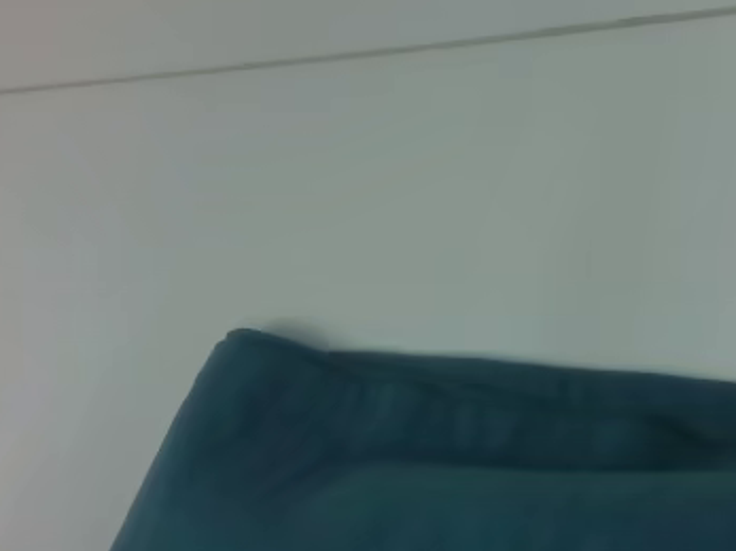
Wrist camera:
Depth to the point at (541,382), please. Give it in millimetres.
376 millimetres.
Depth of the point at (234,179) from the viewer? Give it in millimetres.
504 millimetres.
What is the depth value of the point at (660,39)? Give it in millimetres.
407 millimetres.
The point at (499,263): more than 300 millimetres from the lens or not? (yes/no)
Yes.
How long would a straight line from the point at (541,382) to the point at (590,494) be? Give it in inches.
1.9 inches.
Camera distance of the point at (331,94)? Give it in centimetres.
49.1 centimetres.
